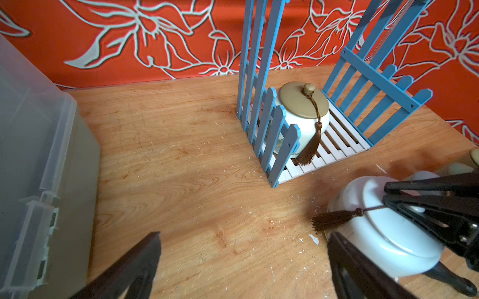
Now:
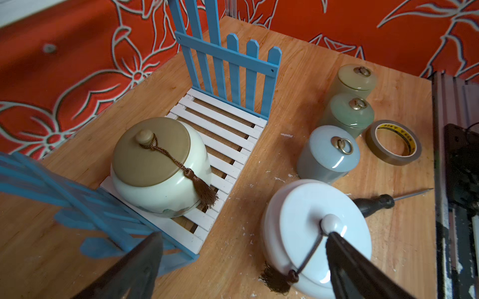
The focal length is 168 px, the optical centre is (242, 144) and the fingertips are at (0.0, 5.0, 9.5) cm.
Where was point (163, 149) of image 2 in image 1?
[314, 101]
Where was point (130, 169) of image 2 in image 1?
[289, 99]
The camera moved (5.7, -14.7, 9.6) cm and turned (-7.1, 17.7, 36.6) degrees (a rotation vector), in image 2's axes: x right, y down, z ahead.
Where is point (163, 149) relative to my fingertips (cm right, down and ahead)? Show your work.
Match in image 1: (314, 101)
Lens distortion: small
Corrected for the turn = (314, 101) rotated by (7.1, -17.7, -36.6) degrees = (218, 63)
Disparity in y = 63 − 149 = -86 px
Pixels from centre = 63 − 144 = -81 px
Depth = (focal length × move down − pixels from centre × move ahead) ÷ disparity = (168 × (-14.7) − (-81) × 9.6) ÷ (-86) = (-2469.6 − (-777.6)) ÷ (-86) = -1692 ÷ (-86) = 19.7 cm
Right of the camera = (x − centre x) × depth ÷ focal length = (163 − 242) × 19.7 ÷ 168 = -9.3 cm
Down from the camera = (y − centre y) × depth ÷ focal length = (149 − 144) × 19.7 ÷ 168 = 0.6 cm
From the fingertips = (right, down, depth) − fingertips = (-9.3, 0.6, 19.7) − (0.0, 5.0, 9.5) = (-9.3, -4.4, 10.2) cm
Between the fingers? no
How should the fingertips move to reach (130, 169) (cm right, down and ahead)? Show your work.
Match in image 1: (289, 99)
Lens distortion: small
Corrected for the turn = (289, 99) rotated by (7.1, -17.7, -36.6) degrees = (196, 74)
Disparity in y = 74 − 169 = -95 px
Pixels from centre = 74 − 144 = -70 px
Depth = (focal length × move down − pixels from centre × move ahead) ÷ disparity = (168 × (-14.7) − (-70) × 9.6) ÷ (-95) = (-2469.6 − (-672)) ÷ (-95) = -1797.6 ÷ (-95) = 18.9 cm
Right of the camera ≈ -12.6 cm
Down from the camera ≈ 2.6 cm
From the fingertips = (right, down, depth) − fingertips = (-12.6, 2.6, 18.9) − (0.0, 5.0, 9.5) = (-12.6, -2.4, 9.4) cm
Between the fingers? no
